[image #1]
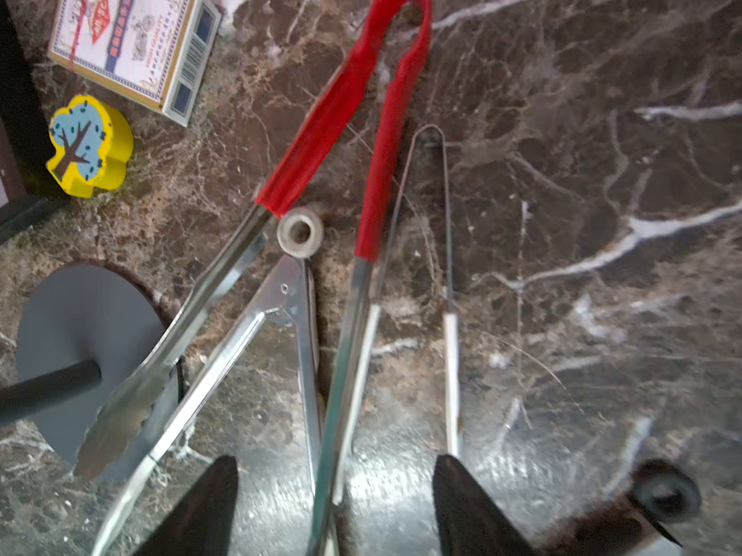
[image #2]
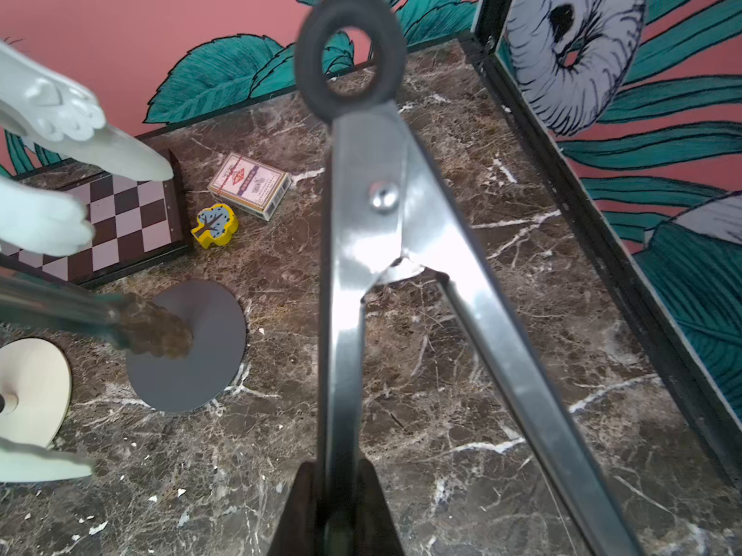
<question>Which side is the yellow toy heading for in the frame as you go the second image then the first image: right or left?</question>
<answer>left</answer>
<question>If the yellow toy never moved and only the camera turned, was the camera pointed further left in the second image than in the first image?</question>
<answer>yes</answer>
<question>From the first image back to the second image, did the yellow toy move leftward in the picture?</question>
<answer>no</answer>
